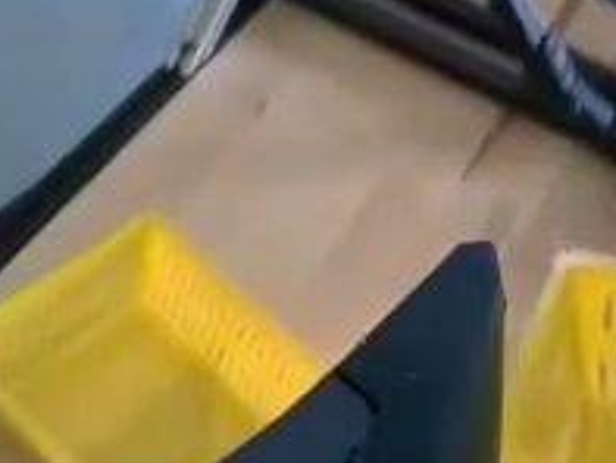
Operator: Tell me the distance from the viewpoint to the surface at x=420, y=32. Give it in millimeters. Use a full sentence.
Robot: The surface at x=420, y=32 is at a depth of 716 mm.
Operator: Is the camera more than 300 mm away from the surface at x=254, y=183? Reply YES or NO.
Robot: YES
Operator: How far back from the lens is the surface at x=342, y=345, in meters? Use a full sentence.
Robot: The distance from the camera to the surface at x=342, y=345 is 0.573 m.
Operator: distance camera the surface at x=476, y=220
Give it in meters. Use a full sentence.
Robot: Measured from the camera, the surface at x=476, y=220 is 0.641 m away.
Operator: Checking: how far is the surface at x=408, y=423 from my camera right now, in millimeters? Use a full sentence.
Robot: The estimated depth of the surface at x=408, y=423 from the camera is 68 mm.
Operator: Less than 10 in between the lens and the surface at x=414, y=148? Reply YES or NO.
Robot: NO
